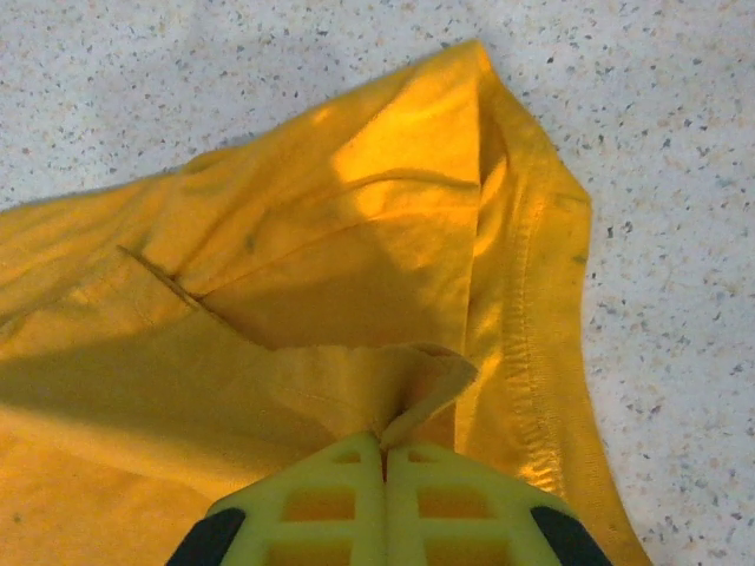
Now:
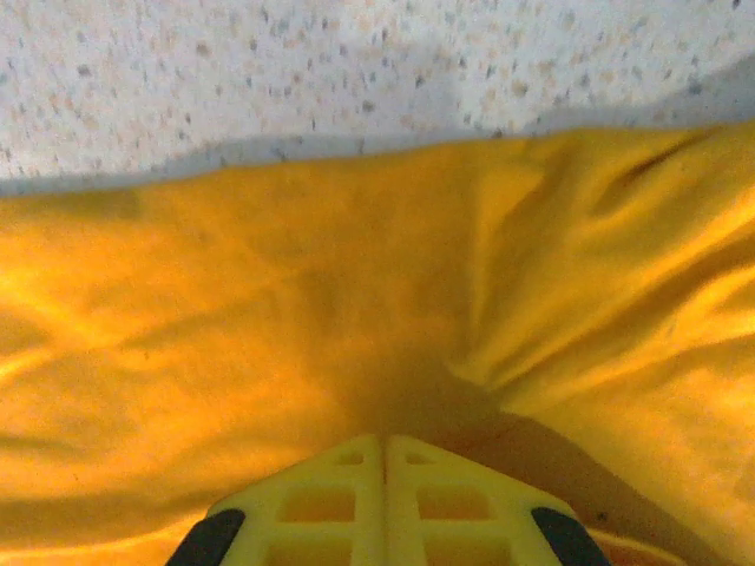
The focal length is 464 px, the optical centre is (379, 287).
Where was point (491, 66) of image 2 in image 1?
[176, 140]
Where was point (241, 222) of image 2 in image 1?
[25, 237]
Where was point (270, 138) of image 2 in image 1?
[57, 194]
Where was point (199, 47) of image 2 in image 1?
[24, 150]
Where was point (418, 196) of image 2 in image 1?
[129, 211]
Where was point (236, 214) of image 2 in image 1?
[23, 233]
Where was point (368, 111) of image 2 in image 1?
[112, 172]
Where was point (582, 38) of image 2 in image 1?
[222, 120]
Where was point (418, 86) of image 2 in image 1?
[138, 155]
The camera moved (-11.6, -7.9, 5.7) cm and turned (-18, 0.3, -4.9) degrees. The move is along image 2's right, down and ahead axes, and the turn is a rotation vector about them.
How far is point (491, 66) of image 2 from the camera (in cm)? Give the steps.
Match in image 1: (176, 140)
Lens distortion: small
Corrected for the turn = (176, 140) rotated by (18, -0.3, 4.9) degrees = (159, -67)
Parallax in x = 159 − 491 = -332 px
Pixels from centre = 159 − 379 = -220 px
Depth = (focal length × move right − pixels from centre × move ahead) ÷ parallax = (464 × (-11.6) − (-220) × 5.7) ÷ (-332) = (-5382.4 − (-1254)) ÷ (-332) = -4128.4 ÷ (-332) = 12.4 cm
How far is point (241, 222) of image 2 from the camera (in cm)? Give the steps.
Match in image 1: (25, 237)
Lens distortion: small
Corrected for the turn = (25, 237) rotated by (18, -0.3, 4.9) degrees = (-2, 43)
Parallax in x = -2 − 241 = -243 px
Pixels from centre = -2 − 379 = -381 px
Depth = (focal length × move right − pixels from centre × move ahead) ÷ parallax = (464 × (-11.6) − (-381) × 5.7) ÷ (-243) = (-5382.4 − (-2171.7)) ÷ (-243) = -3210.7 ÷ (-243) = 13.2 cm
